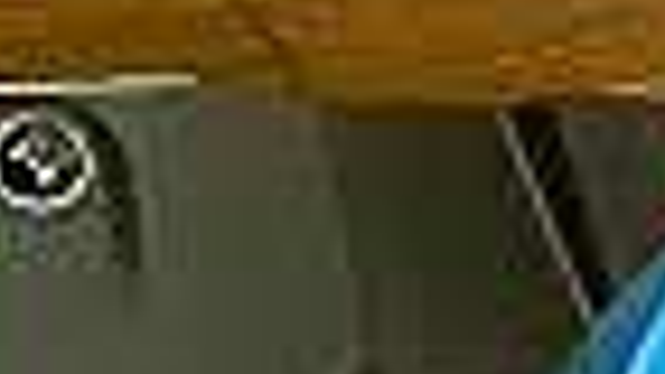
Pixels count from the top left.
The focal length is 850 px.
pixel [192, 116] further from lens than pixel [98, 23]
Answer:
No
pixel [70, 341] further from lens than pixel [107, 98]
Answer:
No
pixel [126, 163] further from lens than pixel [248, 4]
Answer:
No
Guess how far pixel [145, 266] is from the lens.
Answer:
480 millimeters
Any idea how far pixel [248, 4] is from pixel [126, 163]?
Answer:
356 millimeters
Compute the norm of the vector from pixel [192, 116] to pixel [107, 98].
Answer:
50 millimeters
